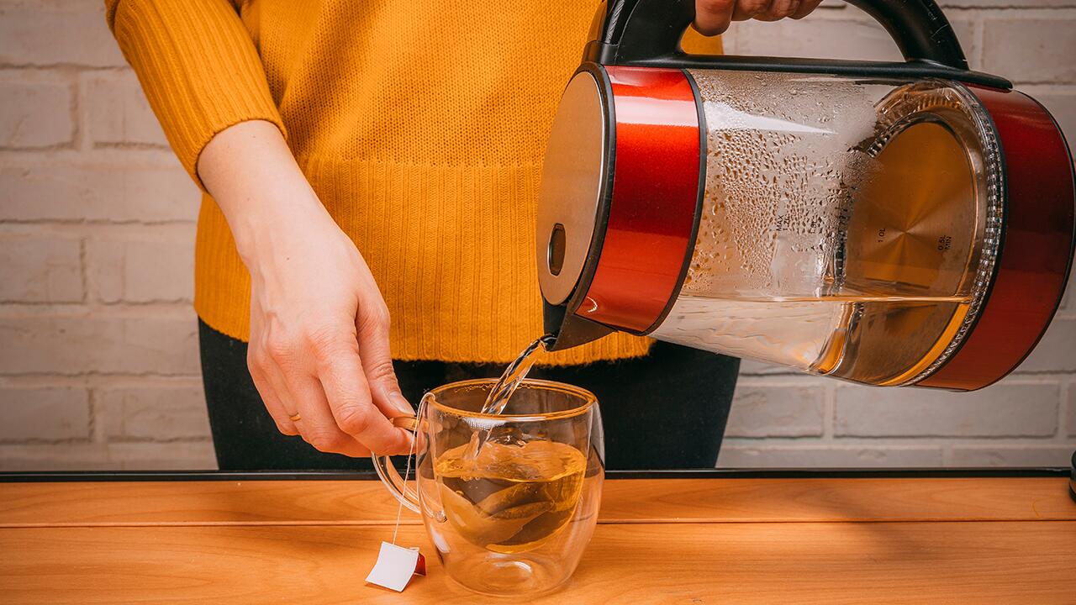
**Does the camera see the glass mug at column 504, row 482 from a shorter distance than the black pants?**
yes

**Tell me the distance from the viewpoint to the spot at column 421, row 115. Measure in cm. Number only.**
68.7

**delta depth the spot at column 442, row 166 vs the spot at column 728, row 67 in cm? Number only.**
17.6

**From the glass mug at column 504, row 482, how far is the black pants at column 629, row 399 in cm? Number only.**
24.4

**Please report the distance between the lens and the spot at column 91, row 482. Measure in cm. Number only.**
64.3

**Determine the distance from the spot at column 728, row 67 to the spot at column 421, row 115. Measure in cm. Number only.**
23.6

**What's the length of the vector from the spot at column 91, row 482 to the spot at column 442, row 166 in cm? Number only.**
27.6

